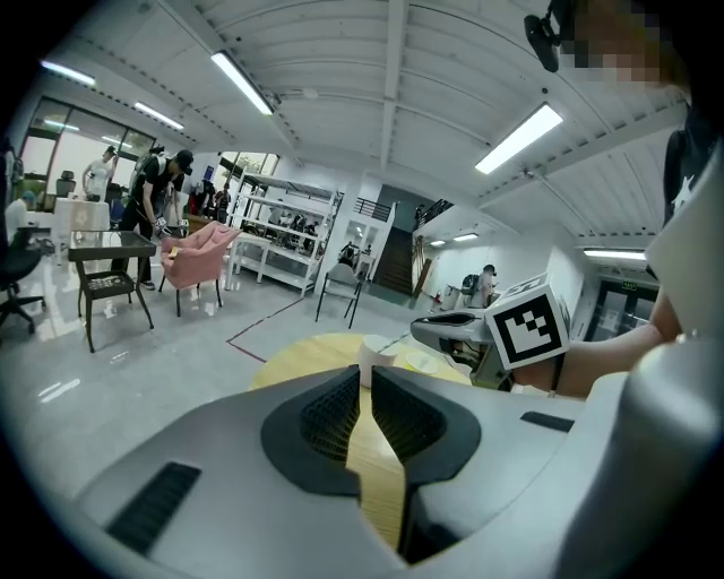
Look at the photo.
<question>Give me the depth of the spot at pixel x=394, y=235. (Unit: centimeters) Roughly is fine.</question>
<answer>441 centimeters</answer>
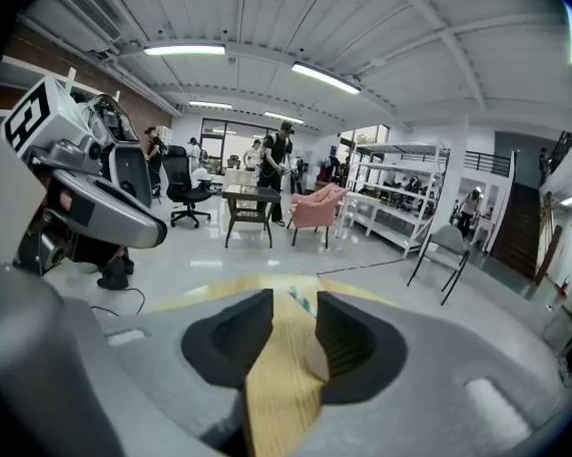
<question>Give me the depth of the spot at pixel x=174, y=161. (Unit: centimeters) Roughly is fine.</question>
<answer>193 centimeters</answer>
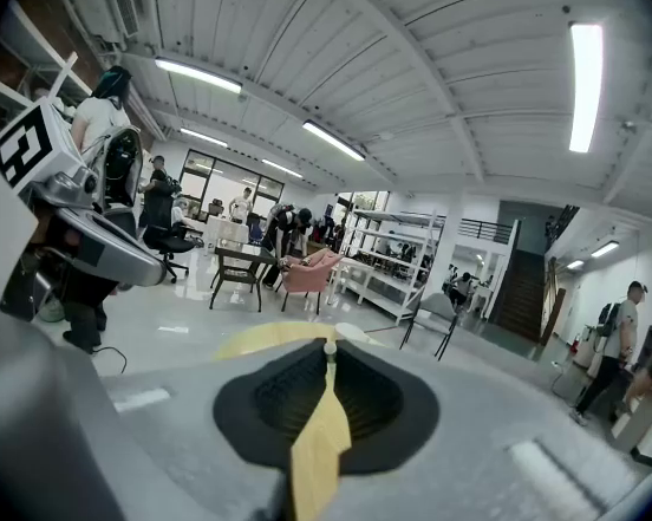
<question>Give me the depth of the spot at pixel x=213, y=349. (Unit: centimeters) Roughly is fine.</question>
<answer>122 centimeters</answer>
